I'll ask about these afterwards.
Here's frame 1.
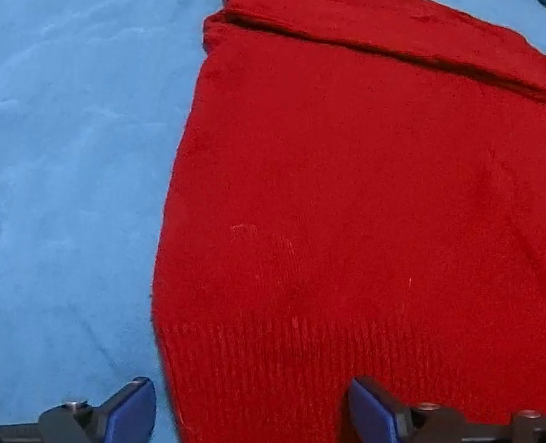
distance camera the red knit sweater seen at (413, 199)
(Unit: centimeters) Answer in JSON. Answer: {"value_cm": 22.9}
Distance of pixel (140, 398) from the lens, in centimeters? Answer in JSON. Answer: {"value_cm": 12.1}
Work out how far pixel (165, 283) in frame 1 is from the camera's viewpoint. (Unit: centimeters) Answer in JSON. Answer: {"value_cm": 16.1}
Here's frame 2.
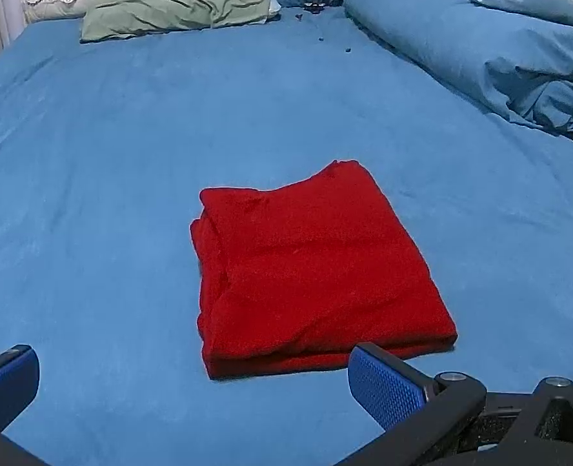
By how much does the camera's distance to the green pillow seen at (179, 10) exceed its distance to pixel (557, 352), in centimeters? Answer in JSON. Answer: {"value_cm": 103.2}
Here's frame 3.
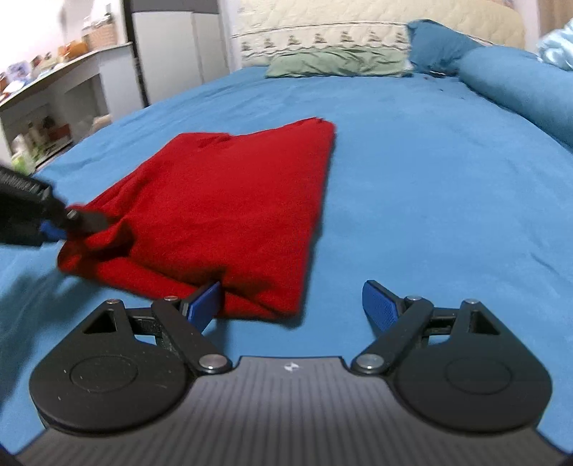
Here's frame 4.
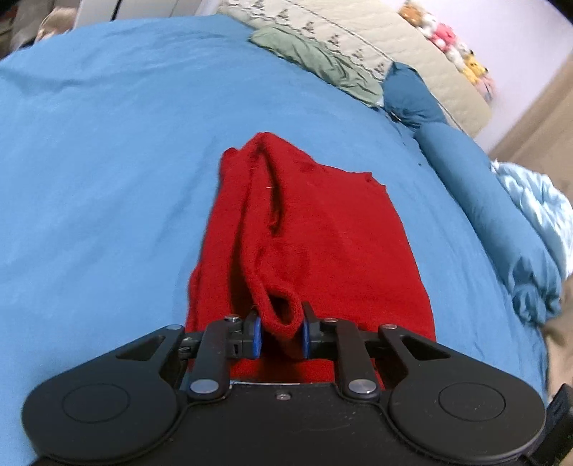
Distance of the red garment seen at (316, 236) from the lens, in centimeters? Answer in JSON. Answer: {"value_cm": 19.5}
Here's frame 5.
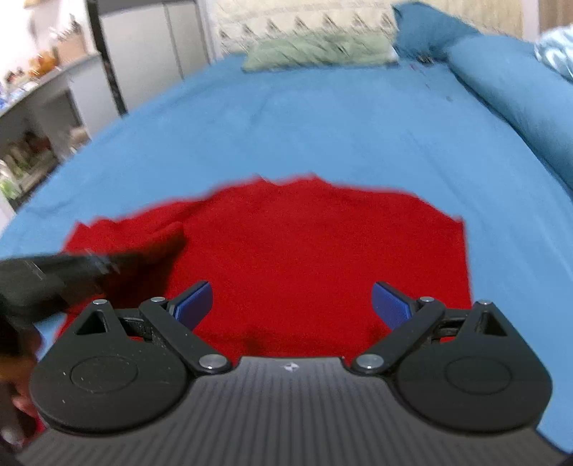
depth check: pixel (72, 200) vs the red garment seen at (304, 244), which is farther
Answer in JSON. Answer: {"value": "pixel (72, 200)"}
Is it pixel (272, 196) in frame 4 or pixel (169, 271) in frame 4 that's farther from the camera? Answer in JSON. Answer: {"value": "pixel (272, 196) in frame 4"}
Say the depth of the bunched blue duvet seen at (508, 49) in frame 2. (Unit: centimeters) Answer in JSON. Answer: {"value_cm": 77.9}
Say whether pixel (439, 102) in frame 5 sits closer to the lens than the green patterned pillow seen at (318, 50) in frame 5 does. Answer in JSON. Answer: {"value": true}
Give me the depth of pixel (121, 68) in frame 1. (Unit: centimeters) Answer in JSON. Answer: {"value_cm": 27.3}
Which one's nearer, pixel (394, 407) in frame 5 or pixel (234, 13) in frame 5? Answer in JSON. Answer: {"value": "pixel (394, 407) in frame 5"}
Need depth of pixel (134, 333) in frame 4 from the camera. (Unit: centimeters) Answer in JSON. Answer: {"value_cm": 12.7}
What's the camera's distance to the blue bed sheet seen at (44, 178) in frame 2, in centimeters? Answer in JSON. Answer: {"value_cm": 50.6}
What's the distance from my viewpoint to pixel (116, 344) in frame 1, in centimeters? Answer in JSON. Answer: {"value_cm": 14.6}
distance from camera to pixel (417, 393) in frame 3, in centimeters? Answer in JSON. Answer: {"value_cm": 4.4}
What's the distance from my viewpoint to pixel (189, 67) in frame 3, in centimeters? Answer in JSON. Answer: {"value_cm": 119.3}
